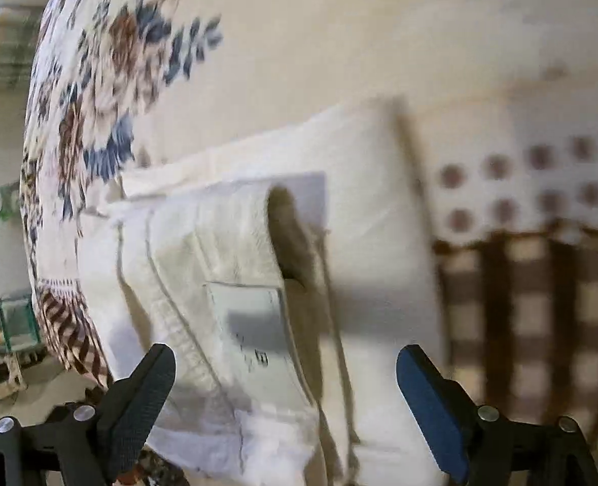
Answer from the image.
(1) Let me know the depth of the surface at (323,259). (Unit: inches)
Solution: 5
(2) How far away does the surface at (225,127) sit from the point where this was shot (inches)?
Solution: 7
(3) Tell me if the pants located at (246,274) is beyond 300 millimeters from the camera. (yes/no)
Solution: no
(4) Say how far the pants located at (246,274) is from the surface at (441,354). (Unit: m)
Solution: 0.10
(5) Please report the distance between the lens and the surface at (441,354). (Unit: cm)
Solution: 12
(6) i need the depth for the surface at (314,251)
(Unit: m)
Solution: 0.14
